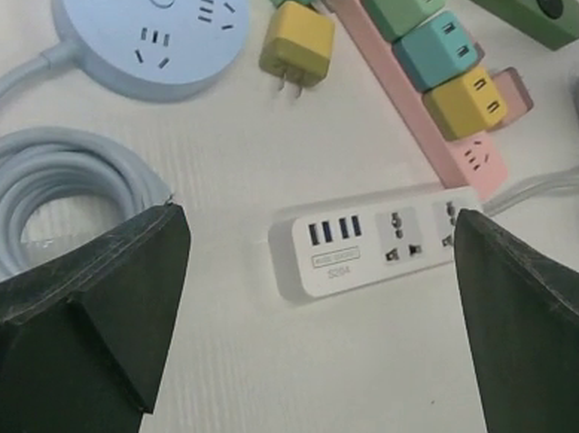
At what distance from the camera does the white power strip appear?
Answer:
36.4 cm
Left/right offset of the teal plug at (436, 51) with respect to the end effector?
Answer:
right by 6.7 cm
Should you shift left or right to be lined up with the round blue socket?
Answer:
left
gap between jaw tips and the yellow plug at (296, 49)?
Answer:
24.1 cm
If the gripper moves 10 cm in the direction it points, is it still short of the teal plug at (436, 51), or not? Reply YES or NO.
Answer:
YES
